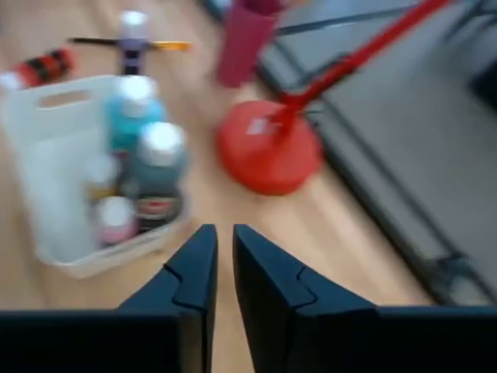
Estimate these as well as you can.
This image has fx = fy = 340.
Query: Is the pointing axis of your fingers within 0.03 meters of the bottle at (136,109)? Reply YES or NO.
Result: NO
Query: The pink cup at (249,25) is the target. How far do I shift sideways and vertically to align in meters? No need to be exact.
Result: Right: 0.05 meters, up: 0.09 meters
Query: What's the forward offset of the bottle at (136,109) from the fingertips along the tool axis in meters? No need to be exact.
Result: 0.17 meters
